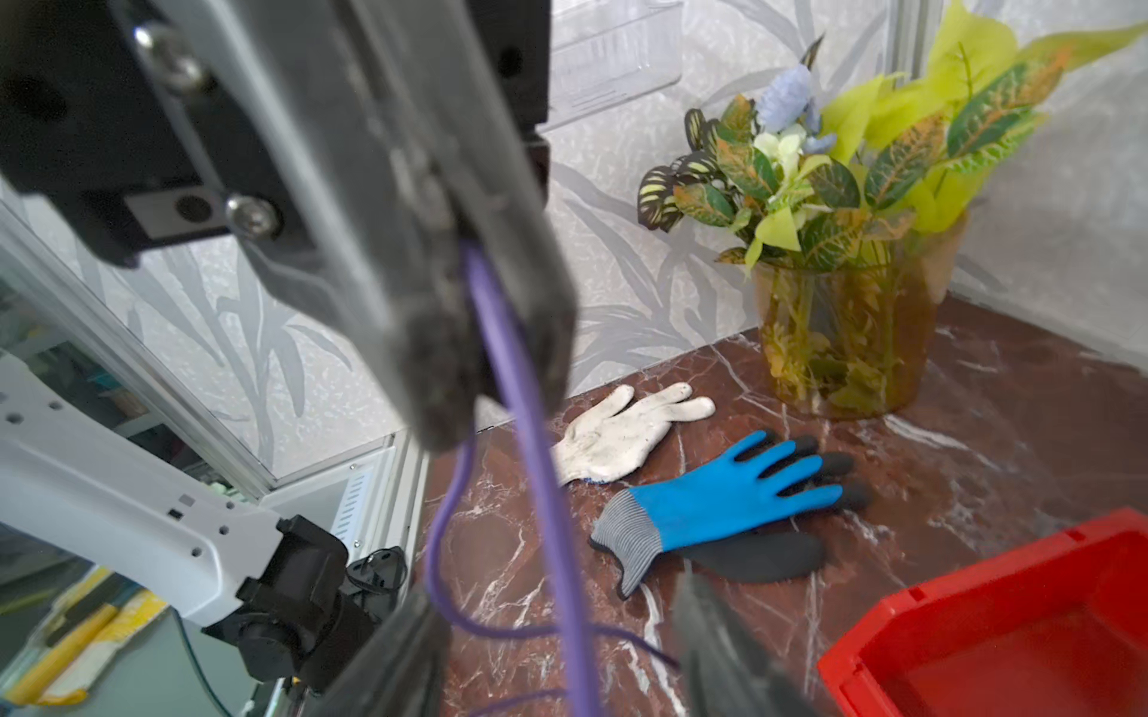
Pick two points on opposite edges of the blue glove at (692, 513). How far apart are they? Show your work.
True size: about 20.4 cm
Edge pixels: (607, 552), (822, 456)
Size in the image = sqrt((822 - 607)^2 + (552 - 456)^2) = 235 px
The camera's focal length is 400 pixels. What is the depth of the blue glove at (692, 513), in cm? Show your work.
Distance = focal length * true size / size in the image = 400 * 20.4 / 235 = 34.7 cm
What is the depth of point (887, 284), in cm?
34.5
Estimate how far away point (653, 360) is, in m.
0.652
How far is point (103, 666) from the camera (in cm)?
46.7
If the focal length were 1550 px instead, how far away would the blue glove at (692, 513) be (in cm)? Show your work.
Distance = focal length * true size / size in the image = 1550 * 20.4 / 235 = 134.6 cm
